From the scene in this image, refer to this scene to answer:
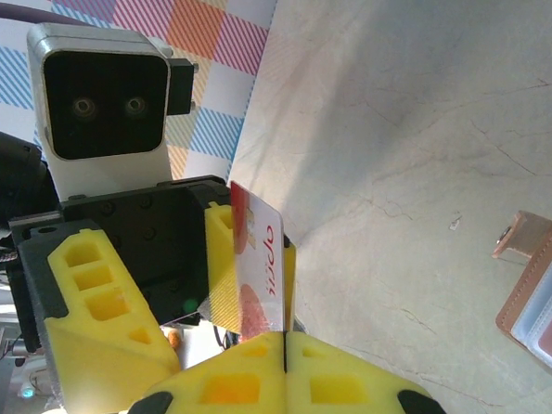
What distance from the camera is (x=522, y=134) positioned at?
20.6 cm

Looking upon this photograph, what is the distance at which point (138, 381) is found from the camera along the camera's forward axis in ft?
0.32

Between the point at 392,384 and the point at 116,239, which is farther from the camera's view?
the point at 116,239

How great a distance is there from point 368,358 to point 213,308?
17.1 centimetres

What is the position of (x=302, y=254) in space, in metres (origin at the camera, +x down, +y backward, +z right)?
(0.053, -0.404, 0.030)

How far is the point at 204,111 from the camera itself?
2.348 ft

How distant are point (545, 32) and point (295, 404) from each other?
0.813ft

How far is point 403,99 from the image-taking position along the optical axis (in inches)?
11.94

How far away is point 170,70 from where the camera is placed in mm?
145

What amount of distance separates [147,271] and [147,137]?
6.2cm

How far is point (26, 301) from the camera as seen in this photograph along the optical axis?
5.55 inches

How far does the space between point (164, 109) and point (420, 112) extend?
8.19 inches

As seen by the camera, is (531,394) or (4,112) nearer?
(531,394)

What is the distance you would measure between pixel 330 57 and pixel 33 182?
1.133 feet

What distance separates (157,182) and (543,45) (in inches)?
8.87

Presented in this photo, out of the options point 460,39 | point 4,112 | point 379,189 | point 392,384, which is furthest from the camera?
point 4,112

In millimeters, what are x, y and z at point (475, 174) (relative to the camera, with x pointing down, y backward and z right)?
(-20, -229, 126)

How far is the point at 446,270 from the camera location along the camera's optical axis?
0.771 feet

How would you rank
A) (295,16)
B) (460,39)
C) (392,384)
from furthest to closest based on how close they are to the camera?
(295,16), (460,39), (392,384)

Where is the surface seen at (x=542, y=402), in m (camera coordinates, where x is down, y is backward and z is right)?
(0.095, -0.172, 0.129)

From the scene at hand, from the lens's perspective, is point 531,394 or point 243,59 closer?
point 531,394

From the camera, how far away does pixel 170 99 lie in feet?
0.52

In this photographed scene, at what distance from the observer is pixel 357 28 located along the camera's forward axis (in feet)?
1.27
